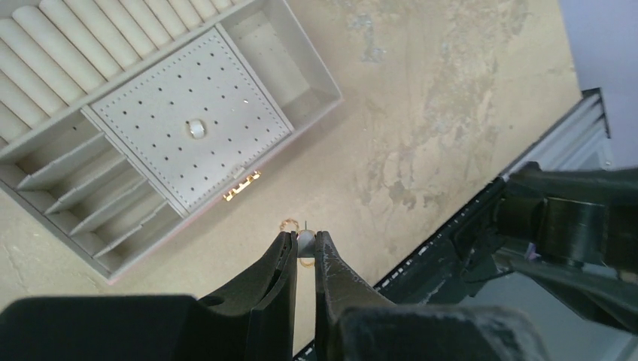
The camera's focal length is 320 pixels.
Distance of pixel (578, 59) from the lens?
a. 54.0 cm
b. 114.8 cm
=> a
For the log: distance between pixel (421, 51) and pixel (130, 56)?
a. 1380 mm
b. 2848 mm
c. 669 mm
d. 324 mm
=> d
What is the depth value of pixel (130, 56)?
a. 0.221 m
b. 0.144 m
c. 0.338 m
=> a
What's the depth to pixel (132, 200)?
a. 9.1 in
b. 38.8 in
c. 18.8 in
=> a
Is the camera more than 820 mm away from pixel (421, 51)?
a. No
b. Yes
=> a
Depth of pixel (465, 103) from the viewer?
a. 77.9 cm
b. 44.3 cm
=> b
